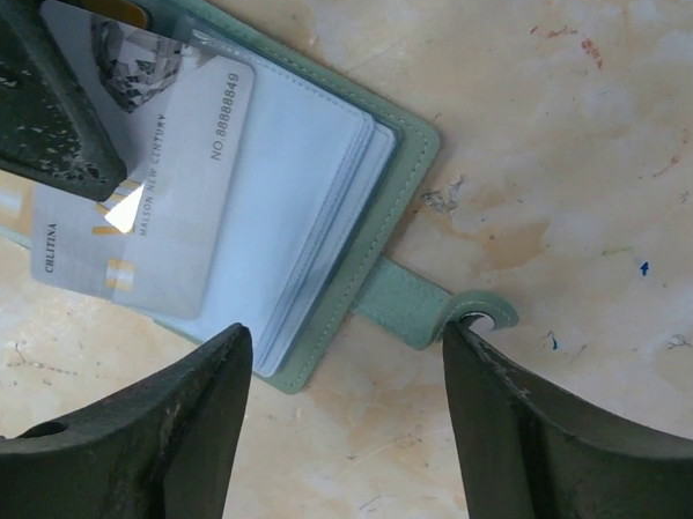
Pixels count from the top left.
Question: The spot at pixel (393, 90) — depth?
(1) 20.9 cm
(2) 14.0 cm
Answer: 2

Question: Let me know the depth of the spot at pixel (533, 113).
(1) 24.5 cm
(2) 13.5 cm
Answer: 2

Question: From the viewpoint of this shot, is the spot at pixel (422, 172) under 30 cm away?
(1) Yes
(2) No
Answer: 1

